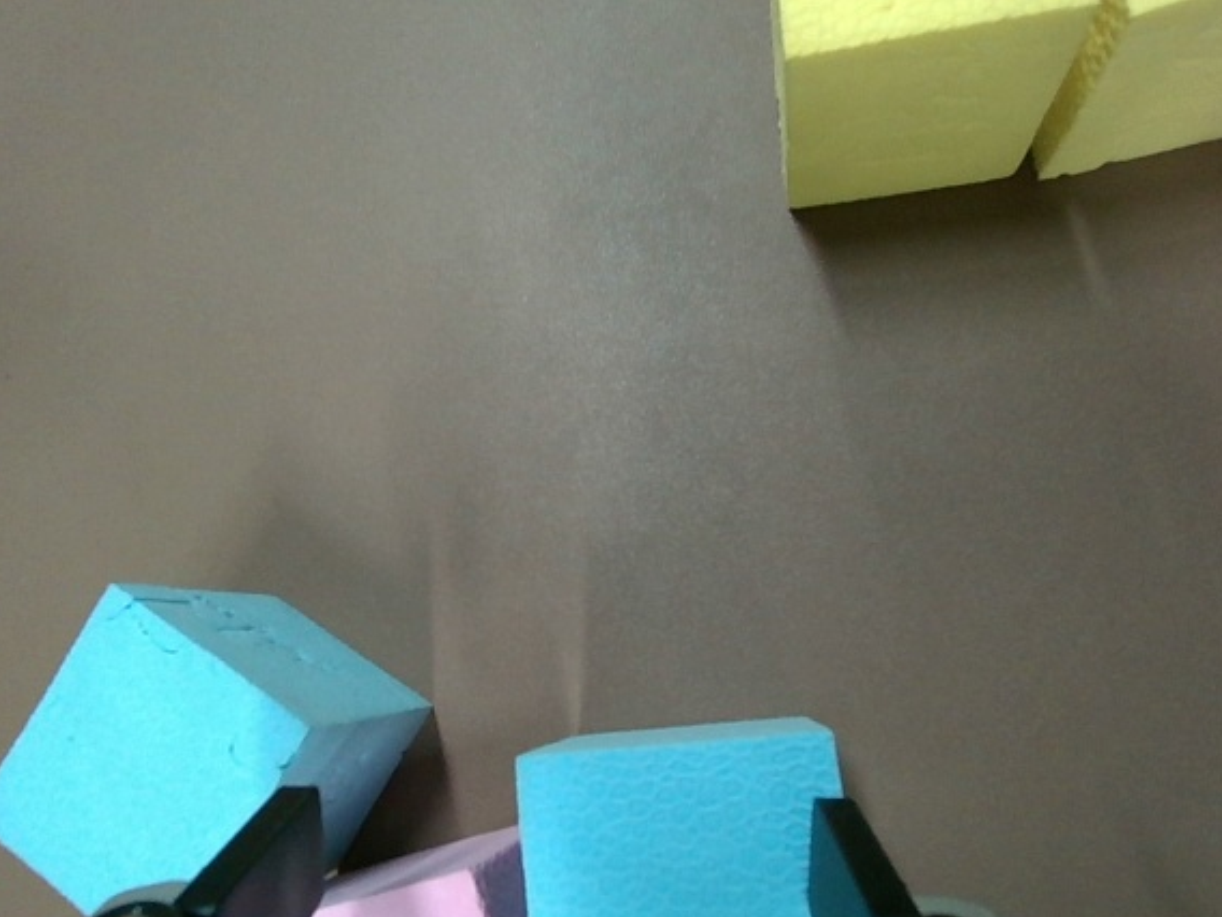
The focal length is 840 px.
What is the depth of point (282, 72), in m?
0.269
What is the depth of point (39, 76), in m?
0.289
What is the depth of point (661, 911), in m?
0.149
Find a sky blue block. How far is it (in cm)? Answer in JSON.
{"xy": [190, 702], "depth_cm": 17.3}
